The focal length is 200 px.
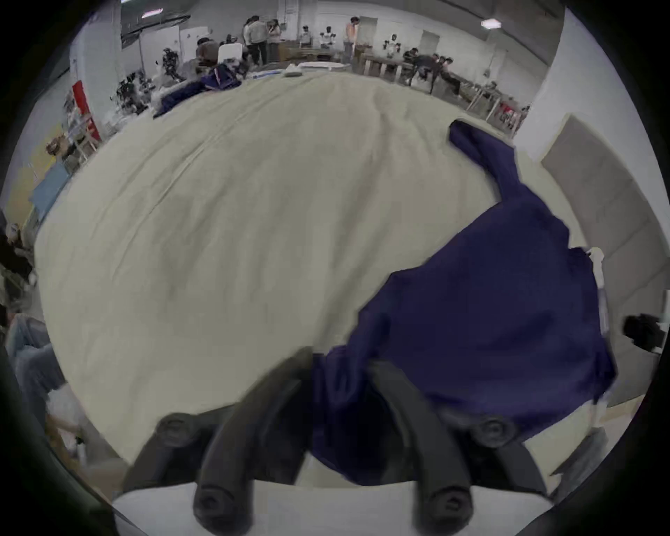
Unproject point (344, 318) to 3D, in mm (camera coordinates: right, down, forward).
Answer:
(6, 34, 136)

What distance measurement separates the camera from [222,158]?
20.1 centimetres

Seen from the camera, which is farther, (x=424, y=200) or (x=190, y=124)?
(x=190, y=124)

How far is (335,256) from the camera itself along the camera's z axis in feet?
0.51

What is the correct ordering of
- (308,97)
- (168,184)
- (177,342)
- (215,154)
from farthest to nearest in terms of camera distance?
(308,97) → (215,154) → (168,184) → (177,342)

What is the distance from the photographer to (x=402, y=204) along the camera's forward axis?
187 mm

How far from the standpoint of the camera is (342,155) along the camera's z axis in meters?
0.21

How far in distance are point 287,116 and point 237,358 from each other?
352 millimetres

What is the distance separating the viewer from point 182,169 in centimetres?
19.1

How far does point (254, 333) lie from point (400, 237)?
0.462 ft

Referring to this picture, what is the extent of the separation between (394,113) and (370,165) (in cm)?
25.3

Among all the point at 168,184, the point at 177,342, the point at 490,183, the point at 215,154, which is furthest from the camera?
the point at 490,183

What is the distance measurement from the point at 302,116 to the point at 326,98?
140 millimetres

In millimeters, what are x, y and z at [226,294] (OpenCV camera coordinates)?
(-81, 19, 132)

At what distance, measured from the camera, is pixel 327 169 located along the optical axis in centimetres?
20.0

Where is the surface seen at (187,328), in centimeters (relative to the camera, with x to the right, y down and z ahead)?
(-10.9, 4.4, 11.6)

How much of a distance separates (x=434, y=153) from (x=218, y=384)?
1.259ft

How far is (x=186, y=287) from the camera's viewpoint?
0.426 feet

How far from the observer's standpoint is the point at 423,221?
181 mm

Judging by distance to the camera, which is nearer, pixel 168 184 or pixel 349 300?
pixel 349 300

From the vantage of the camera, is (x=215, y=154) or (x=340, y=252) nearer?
(x=340, y=252)

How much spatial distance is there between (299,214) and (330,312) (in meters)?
0.09

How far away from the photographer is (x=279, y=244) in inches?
6.10
